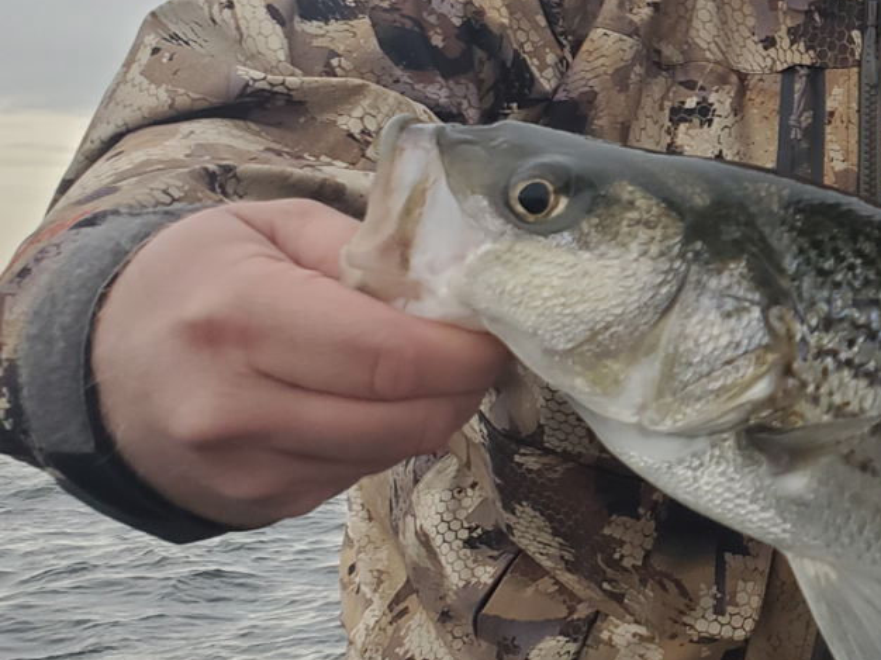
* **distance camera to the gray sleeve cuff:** 44.7 cm
